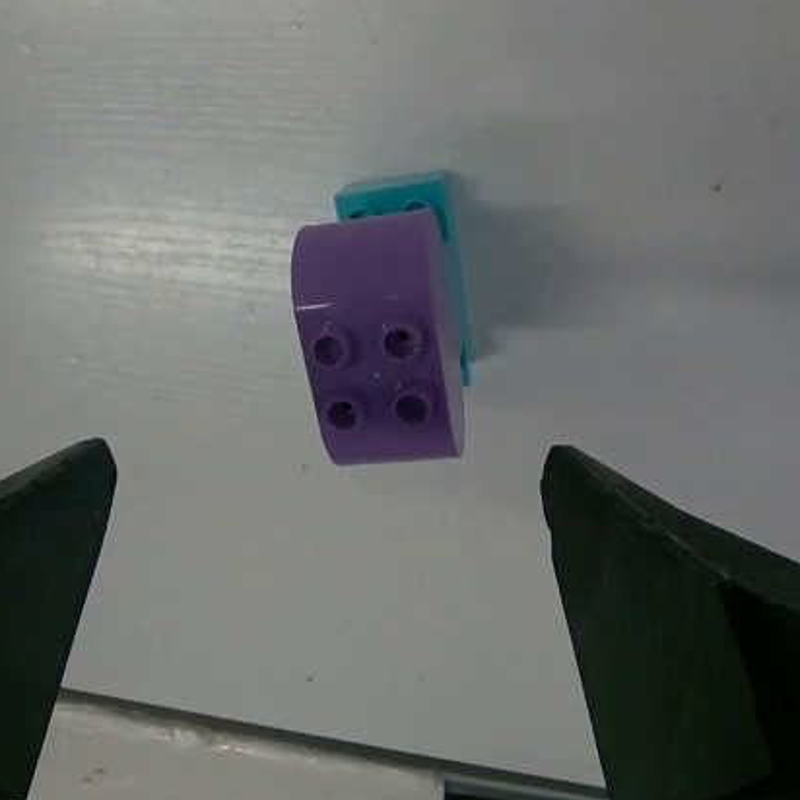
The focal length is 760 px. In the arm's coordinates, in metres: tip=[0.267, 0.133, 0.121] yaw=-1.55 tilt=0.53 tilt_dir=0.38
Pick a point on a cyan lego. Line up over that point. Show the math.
Cyan lego: at (424, 191)
Going straight down, the gripper lands at: (354, 401)
Offset right in the image ≈ 0.007 m
Offset up in the image ≈ 0.038 m
Image right, in the arm's axes = (cos(yaw), sin(yaw)) = (cos(-1.55), sin(-1.55)) = (0.021, -1.000)
Image up, in the arm's axes = (-sin(yaw), cos(yaw)) = (1.000, 0.021)
Move = offset right · image right + offset up · image up = 0.007 · (0.021, -1.000) + 0.038 · (1.000, 0.021) = (0.038, -0.006) m
New position = tip + move = (0.267, 0.133) + (0.038, -0.006) = (0.305, 0.127) m
Length of the move = √(0.038² + (-0.006)²) = 0.038 m
Lined up to begin with (within 0.02 m)? 0.038 ≥ 0.02, so no
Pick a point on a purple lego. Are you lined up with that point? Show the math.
Purple lego: at (371, 303)
Going straight down, the gripper lands at: (354, 401)
Offset right in the image ≈ 0.003 m
Offset up in the image ≈ 0.022 m
Image right, in the arm's axes = (cos(yaw), sin(yaw)) = (cos(-1.55), sin(-1.55)) = (0.021, -1.000)
Image up, in the arm's axes = (-sin(yaw), cos(yaw)) = (1.000, 0.021)
Move = offset right · image right + offset up · image up = 0.003 · (0.021, -1.000) + 0.022 · (1.000, 0.021) = (0.022, -0.003) m
New position = tip + move = (0.267, 0.133) + (0.022, -0.003) = (0.289, 0.130) m
Length of the move = √(0.022² + (-0.003)²) = 0.022 m
Lined up (within 0.02 m)? 0.022 ≥ 0.02, so no
